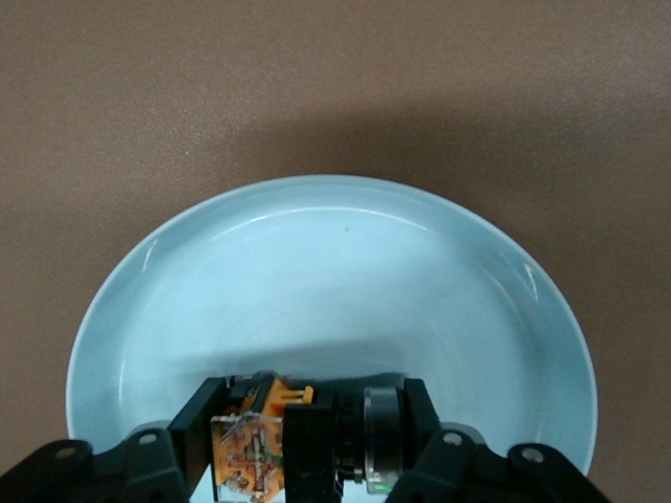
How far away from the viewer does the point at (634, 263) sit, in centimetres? It's 14.5 centimetres away.
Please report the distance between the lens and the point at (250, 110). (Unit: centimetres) Looks like 13.5 centimetres.
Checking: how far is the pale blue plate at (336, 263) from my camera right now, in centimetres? That's 14.3 centimetres.
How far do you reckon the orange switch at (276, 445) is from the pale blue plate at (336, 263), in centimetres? Around 6.3 centimetres.
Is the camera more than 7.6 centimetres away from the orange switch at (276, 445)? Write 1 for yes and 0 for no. 1
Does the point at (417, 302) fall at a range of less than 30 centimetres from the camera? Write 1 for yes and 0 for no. 1
